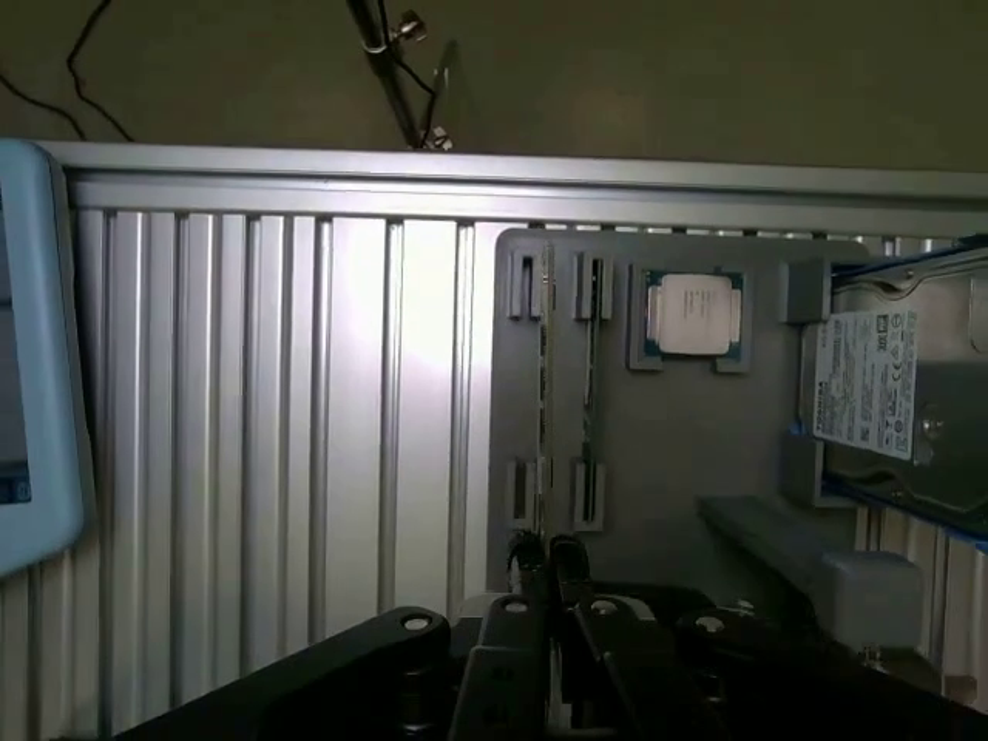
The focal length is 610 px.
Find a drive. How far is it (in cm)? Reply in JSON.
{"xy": [896, 394], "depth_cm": 24.8}
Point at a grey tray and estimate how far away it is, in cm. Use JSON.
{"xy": [681, 456], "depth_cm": 33.4}
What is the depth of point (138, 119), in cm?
118.6
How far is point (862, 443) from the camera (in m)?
0.27
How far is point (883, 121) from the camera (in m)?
1.21
